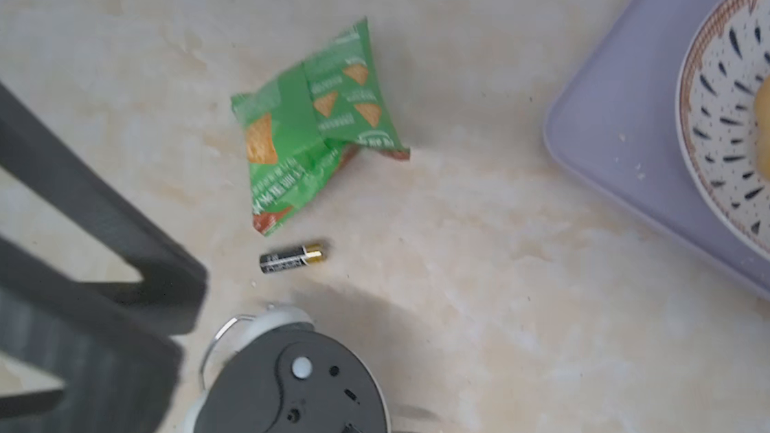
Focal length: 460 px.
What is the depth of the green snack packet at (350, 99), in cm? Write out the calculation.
True size ≈ 4.5 cm
Opposite edges: (316, 111), (380, 90)
Apparent size = √((380 - 316)² + (111 - 90)²) = 67 px
Depth = focal length · true size / apparent size = 460 · 4.5 / 67 = 30.9 cm
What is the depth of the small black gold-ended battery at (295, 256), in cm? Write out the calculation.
True size ≈ 4.9 cm
Opposite edges: (259, 264), (324, 251)
Apparent size = √((324 - 259)² + (264 - 251)²) = 66 px
Depth = focal length · true size / apparent size = 460 · 4.9 / 66 = 34.2 cm
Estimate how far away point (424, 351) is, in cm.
30.8
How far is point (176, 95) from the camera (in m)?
0.400
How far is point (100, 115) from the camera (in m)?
0.414
